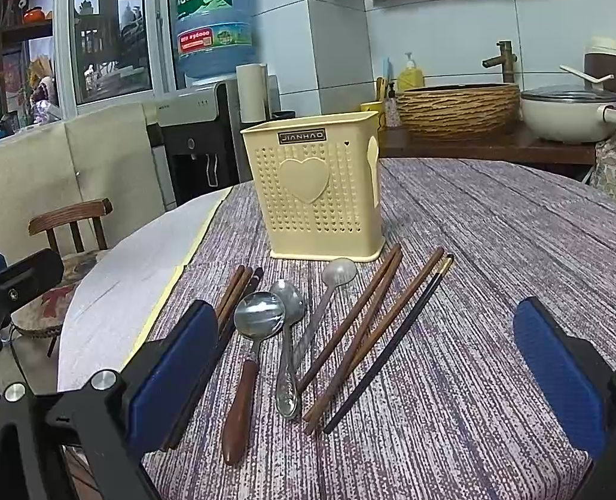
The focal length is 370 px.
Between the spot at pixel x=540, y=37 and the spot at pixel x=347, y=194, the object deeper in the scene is the spot at pixel x=540, y=37.
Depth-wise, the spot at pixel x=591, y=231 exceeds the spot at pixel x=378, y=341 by 0.065 m.
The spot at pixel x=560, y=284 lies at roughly 0.278 m from the camera.
